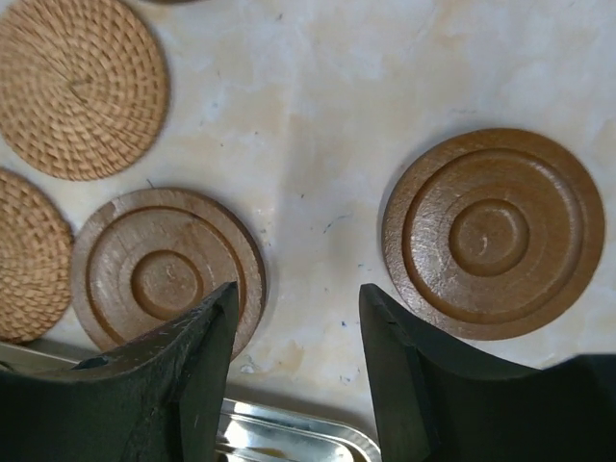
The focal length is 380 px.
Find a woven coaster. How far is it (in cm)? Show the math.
Position in the image: (35, 235)
Edge pixels: (35, 189), (35, 338)
Span in pixels = 338 − 189 = 149 px
Physical span ≈ 8.9 cm
Depth = focal length × physical span ÷ span in pixels = 380 × 8.9 ÷ 149 = 22.7 cm
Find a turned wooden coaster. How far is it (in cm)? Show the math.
Position in the image: (157, 249)
Edge pixels: (72, 265), (264, 275)
Span in pixels = √((264 − 72)² + (275 − 265)²) = 192 px
Physical span ≈ 11.1 cm
Depth = focal length × physical span ÷ span in pixels = 380 × 11.1 ÷ 192 = 22.0 cm
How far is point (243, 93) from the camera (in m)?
0.197
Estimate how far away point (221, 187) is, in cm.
20.6
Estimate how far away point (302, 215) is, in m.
0.207
